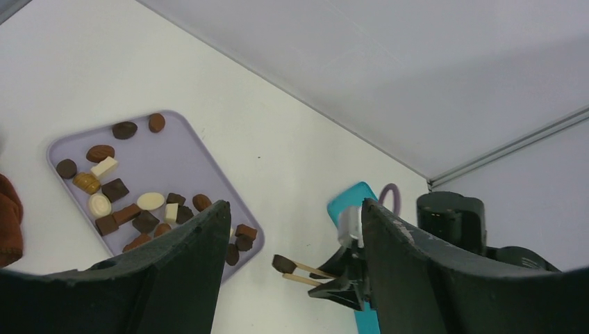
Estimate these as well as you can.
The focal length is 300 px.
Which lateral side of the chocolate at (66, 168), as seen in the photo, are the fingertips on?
right
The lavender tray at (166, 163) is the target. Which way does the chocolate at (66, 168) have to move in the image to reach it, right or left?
right
